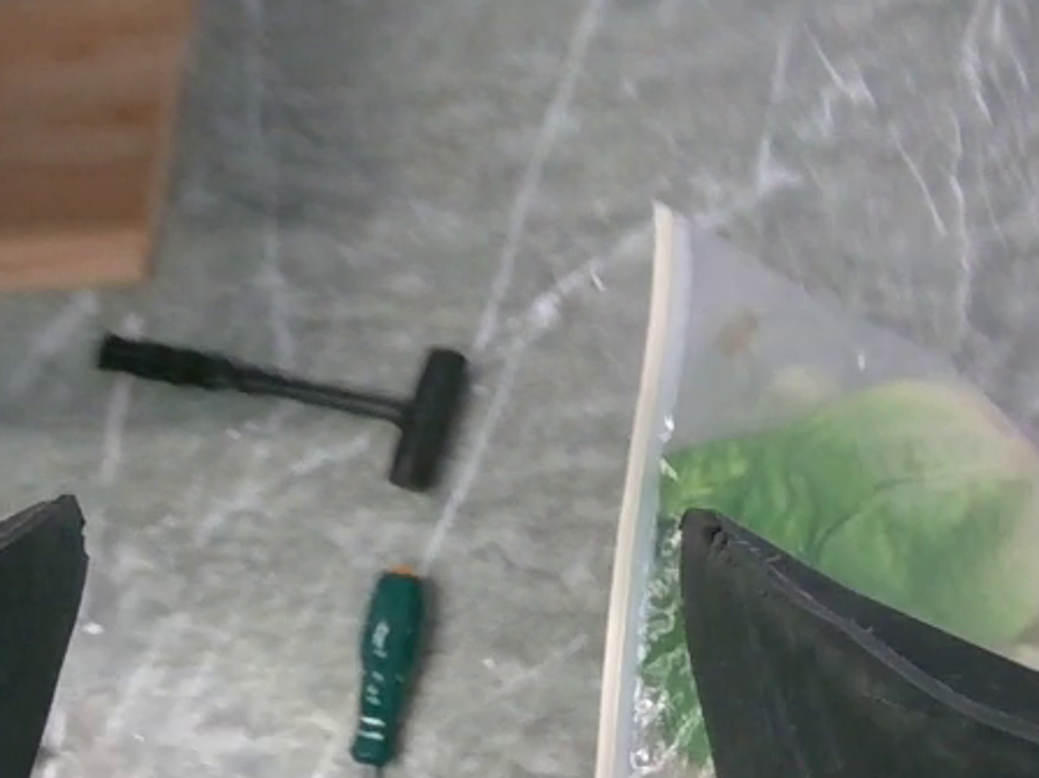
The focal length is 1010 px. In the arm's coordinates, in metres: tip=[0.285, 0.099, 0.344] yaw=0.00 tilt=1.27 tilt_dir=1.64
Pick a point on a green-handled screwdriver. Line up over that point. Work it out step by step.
Green-handled screwdriver: at (391, 632)
Where the gripper would land: (563, 720)
Offset right in the image ≈ -0.074 m
Offset up in the image ≈ 0.037 m
Image right, in the arm's axes = (cos(yaw), sin(yaw)) = (cos(0.00), sin(0.00)) = (1.000, 0.000)
Image up, in the arm's axes = (-sin(yaw), cos(yaw)) = (0.000, 1.000)
Move = offset right × image right + offset up × image up = -0.074 × (1.000, 0.000) + 0.037 × (0.000, 1.000) = (-0.074, 0.037) m
Target = tip + move = (0.285, 0.099) + (-0.074, 0.037) = (0.211, 0.136) m
Distance to move = √((-0.074)² + 0.037²) = 0.083 m
Lined up before the move (within 0.02 m)? 0.083 ≥ 0.02, so no
